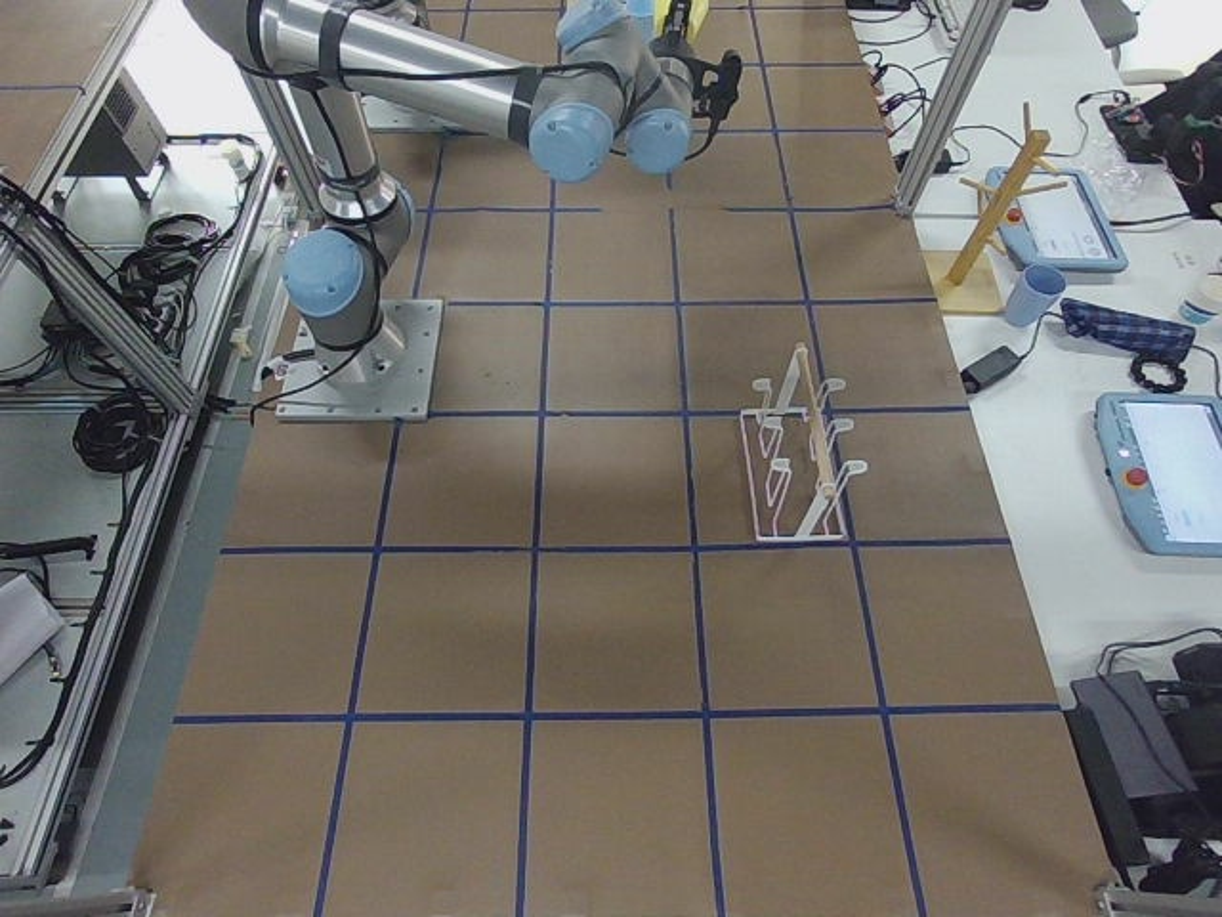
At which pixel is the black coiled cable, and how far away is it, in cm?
(113, 434), 199.5 cm
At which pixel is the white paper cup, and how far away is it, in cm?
(1192, 312), 132.9 cm
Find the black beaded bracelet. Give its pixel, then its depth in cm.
(1137, 373), 130.8 cm
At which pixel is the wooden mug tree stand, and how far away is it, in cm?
(969, 281), 140.0 cm
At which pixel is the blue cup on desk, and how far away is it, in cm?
(1039, 285), 131.1 cm
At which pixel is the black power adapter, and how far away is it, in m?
(982, 373), 1.284 m
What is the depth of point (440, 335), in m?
1.25
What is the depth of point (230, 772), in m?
0.91
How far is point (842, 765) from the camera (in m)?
0.91
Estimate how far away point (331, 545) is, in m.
1.06
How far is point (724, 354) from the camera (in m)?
1.24
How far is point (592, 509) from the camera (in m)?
1.09
